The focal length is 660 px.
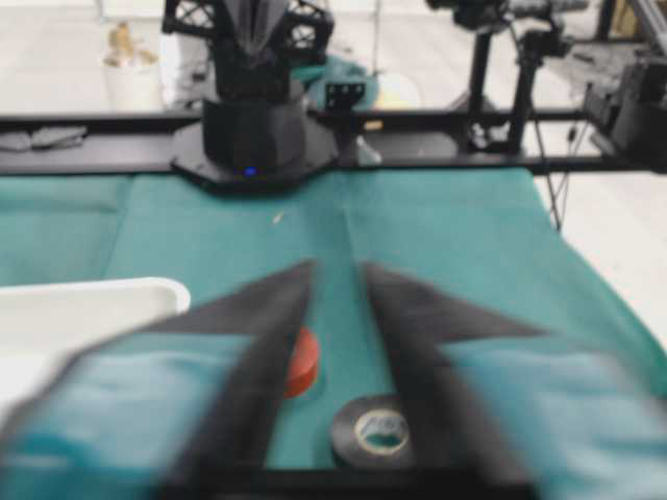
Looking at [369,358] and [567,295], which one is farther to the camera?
[567,295]

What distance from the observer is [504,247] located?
2.287 feet

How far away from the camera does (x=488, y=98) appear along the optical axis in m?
1.054

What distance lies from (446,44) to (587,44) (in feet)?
2.953

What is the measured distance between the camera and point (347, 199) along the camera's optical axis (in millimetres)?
781

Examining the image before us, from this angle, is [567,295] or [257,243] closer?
[567,295]

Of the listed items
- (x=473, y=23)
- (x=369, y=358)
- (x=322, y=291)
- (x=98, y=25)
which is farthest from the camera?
(x=98, y=25)

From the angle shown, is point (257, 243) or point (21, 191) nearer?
point (257, 243)

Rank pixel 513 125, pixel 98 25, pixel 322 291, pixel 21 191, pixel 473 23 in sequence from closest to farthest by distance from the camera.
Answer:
1. pixel 322 291
2. pixel 473 23
3. pixel 21 191
4. pixel 513 125
5. pixel 98 25

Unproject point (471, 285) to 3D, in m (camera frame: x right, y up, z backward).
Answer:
(0.030, -0.008, -0.133)

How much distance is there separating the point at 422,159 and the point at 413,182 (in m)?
0.061

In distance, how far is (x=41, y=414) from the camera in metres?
0.090

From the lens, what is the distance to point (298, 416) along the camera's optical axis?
488mm

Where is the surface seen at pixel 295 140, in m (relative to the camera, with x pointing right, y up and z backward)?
(-0.035, 0.132, -0.830)

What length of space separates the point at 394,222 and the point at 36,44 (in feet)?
13.887

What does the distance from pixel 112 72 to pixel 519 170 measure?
2534mm

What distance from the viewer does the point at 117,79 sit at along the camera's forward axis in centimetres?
299.6

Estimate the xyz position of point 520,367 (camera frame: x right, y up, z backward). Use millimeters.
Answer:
(29, -18, -99)

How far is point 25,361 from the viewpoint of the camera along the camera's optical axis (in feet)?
1.670

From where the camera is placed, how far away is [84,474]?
8.6cm

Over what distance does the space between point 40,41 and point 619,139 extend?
432.1cm

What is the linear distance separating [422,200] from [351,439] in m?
0.396

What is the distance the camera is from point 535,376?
0.305ft
